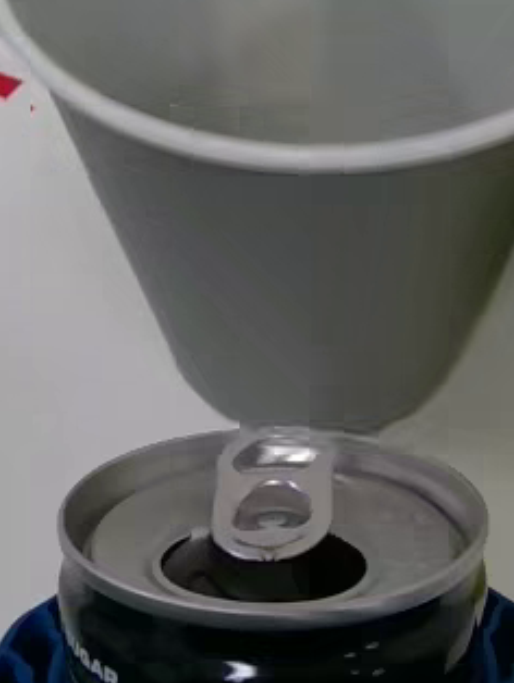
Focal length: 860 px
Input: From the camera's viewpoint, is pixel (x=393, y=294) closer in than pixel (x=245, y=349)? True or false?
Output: true
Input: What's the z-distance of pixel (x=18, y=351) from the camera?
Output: In this image, the depth of pixel (x=18, y=351) is roughly 45.7 centimetres.
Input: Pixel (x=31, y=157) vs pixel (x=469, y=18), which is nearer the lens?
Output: Pixel (x=31, y=157) and pixel (x=469, y=18) differ in depth, and the closer of them is pixel (x=469, y=18).
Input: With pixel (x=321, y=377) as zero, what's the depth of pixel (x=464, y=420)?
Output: The distance from the camera to pixel (x=464, y=420) minus the distance to pixel (x=321, y=377) comes out to 9.2 centimetres.
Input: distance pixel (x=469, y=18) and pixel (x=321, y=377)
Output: The distance separating pixel (x=469, y=18) and pixel (x=321, y=377) is roughly 15.8 centimetres.
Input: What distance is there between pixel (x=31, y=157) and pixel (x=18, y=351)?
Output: Pixel (x=31, y=157) and pixel (x=18, y=351) sit about 14.1 centimetres from each other.
